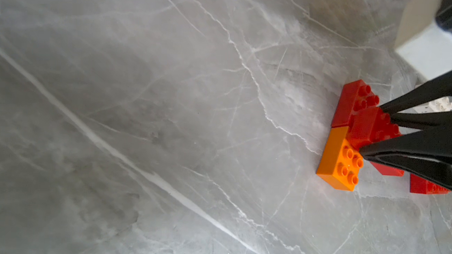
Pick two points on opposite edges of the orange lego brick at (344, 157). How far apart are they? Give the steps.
Actual span ~ 3.9 cm
Opposite edges: (323, 151), (363, 164)
Span in the image = sqrt((363 - 323)**2 + (164 - 151)**2) = 42 px
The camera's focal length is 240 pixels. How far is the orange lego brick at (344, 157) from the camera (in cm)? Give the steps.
Distance from the camera = focal length * actual span / span in the image = 240 * 3.9 / 42 = 22.3 cm
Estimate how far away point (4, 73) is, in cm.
11.4
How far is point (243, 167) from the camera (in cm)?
18.1
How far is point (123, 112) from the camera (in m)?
0.140
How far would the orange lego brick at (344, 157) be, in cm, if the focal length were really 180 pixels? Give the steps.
Distance from the camera = focal length * actual span / span in the image = 180 * 3.9 / 42 = 16.7 cm
